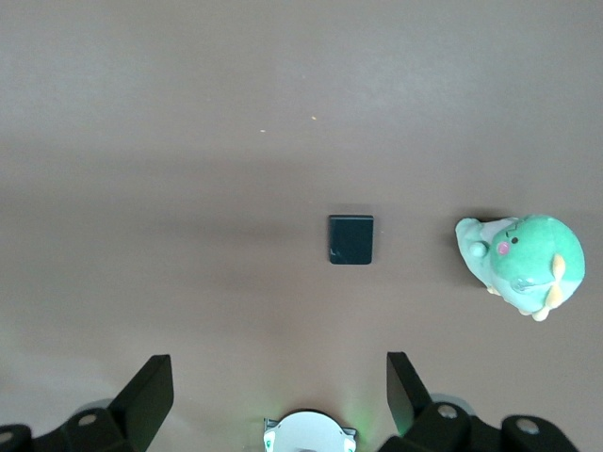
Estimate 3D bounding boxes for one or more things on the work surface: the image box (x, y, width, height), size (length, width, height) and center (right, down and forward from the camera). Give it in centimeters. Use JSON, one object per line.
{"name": "teal plush toy", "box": [456, 215, 129, 106], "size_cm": [11.8, 9.3, 17.7], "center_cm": [28.9, 3.1, 50.2]}

